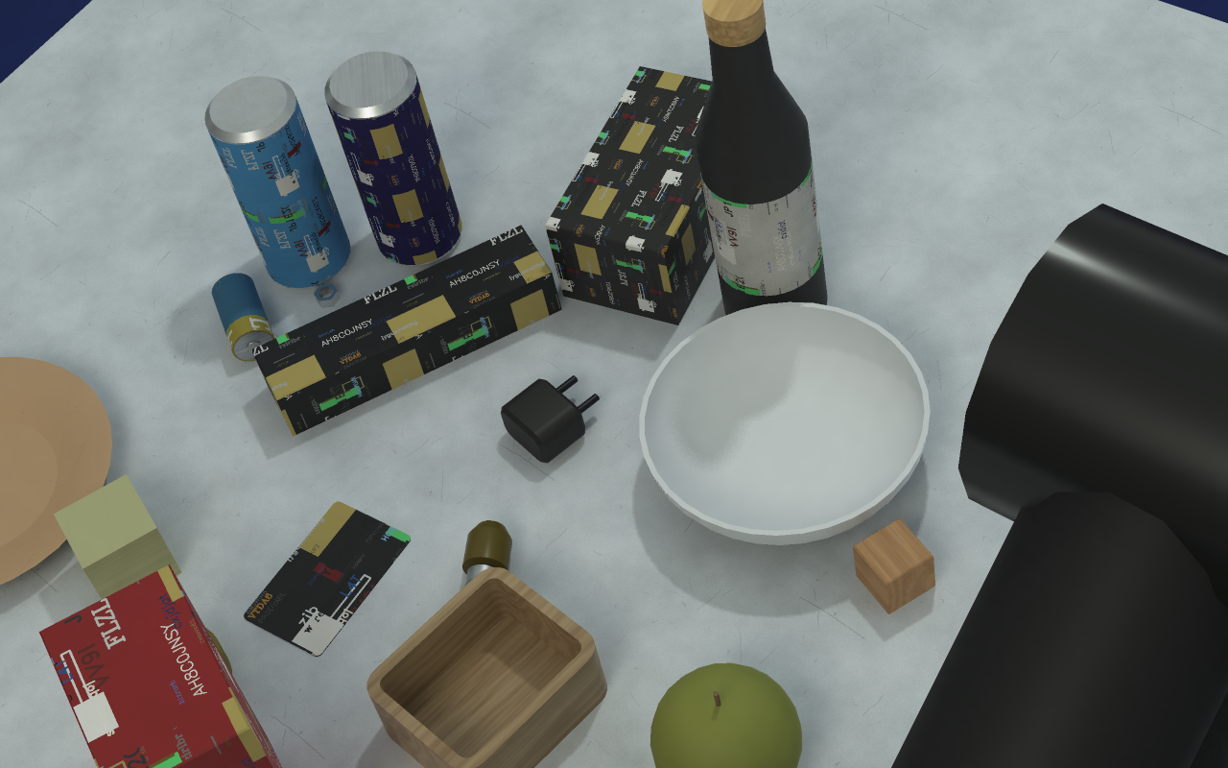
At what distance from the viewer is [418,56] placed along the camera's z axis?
142.3 cm

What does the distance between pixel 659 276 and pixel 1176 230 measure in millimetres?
297

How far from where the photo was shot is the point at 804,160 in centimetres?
113.8

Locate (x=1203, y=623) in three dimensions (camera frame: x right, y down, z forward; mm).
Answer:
(166, 67, 609)

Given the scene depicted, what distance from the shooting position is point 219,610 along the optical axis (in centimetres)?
117.4

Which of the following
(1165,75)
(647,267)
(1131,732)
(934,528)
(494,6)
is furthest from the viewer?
(494,6)

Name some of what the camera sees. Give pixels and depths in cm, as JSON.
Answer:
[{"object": "tray", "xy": [488, 679], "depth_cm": 111.8}, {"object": "cube", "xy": [894, 565], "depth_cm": 109.2}]

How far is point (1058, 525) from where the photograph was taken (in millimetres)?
623

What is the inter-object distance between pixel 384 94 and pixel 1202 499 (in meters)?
0.704

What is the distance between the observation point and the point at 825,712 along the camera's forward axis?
1079 mm

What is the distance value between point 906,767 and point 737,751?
376 mm

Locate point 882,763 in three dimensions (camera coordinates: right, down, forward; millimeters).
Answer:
(131, 185, 1058)

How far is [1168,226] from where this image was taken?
1.238 meters

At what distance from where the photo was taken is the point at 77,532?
1.165 meters

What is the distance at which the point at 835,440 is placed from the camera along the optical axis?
117.6 centimetres

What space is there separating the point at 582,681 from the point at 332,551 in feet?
0.606

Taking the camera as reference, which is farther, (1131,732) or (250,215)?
(250,215)

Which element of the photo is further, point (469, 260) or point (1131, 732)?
point (469, 260)
